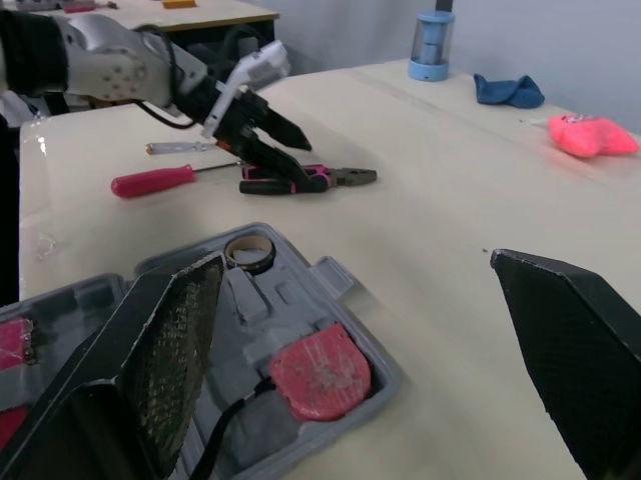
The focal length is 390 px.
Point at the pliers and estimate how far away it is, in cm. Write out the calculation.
Pixel: (261, 180)
Endpoints: (241, 181), (375, 177)
Apparent size = √((375 − 241)² + (181 − 177)²) = 134 px
Real size ≈ 15.1 cm
Distance from the camera = focal length × real size ÷ apparent size = 390 × 15.1 ÷ 134 = 43.9 cm
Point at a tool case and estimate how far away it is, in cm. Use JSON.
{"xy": [290, 302], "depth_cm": 29.5}
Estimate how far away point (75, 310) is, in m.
0.286
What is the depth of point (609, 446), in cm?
6.2
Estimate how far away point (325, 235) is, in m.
0.378
